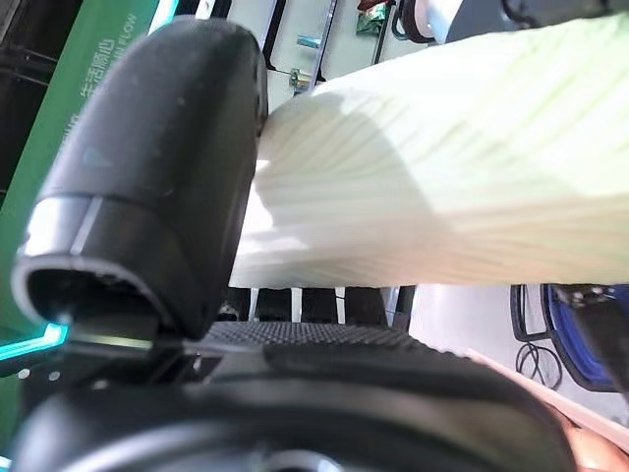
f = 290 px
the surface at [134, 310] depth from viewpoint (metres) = 0.06
